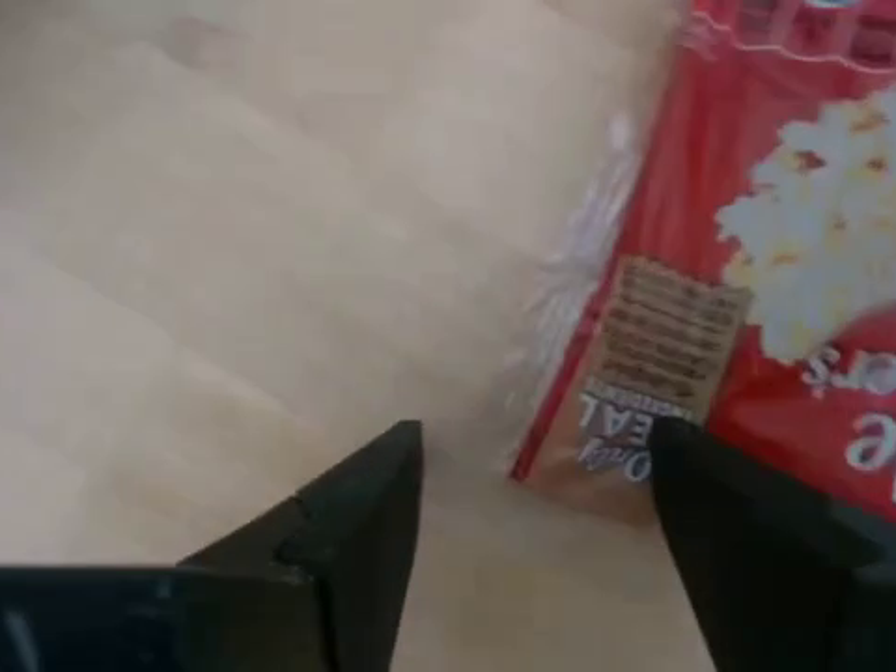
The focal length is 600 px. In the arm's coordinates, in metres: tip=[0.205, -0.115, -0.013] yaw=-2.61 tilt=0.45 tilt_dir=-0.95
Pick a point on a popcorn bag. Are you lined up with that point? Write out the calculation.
Popcorn bag: at (829, 314)
Where the gripper would land: (535, 440)
Error right in the image: about 0.050 m
Error up in the image: about 0.022 m
Image right, in the arm's axes = (cos(yaw), sin(yaw)) = (cos(-2.61), sin(-2.61)) = (-0.862, -0.507)
Image up, in the arm's axes = (-sin(yaw), cos(yaw)) = (0.507, -0.862)
Move = error right * image right + error up * image up = 0.050 * (-0.862, -0.507) + 0.022 * (0.507, -0.862) = (-0.032, -0.044) m
Goal = tip + move = (0.205, -0.115) + (-0.032, -0.044) = (0.173, -0.159) m
Length of the move = sqrt((-0.032)^2 + (-0.044)^2) = 0.054 m
Lined up (within 0.02 m)? 0.054 >= 0.02, so no
